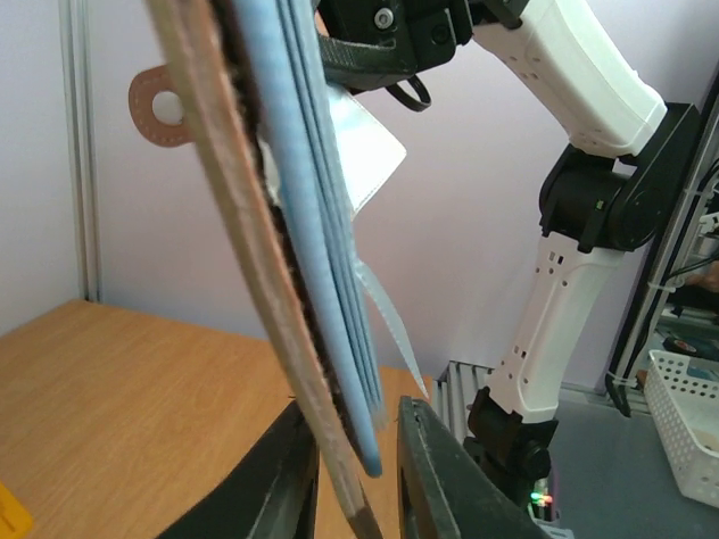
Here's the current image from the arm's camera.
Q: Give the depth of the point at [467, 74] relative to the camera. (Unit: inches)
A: Roughly 26.3 inches.
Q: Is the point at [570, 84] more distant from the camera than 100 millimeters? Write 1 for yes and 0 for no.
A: 1
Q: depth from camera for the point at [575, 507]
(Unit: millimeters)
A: Roughly 554 millimeters.
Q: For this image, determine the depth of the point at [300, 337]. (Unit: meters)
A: Roughly 0.059 meters.
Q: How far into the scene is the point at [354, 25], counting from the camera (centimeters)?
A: Roughly 17.2 centimeters.
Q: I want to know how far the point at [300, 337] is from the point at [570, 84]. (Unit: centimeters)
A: Roughly 34.3 centimeters.
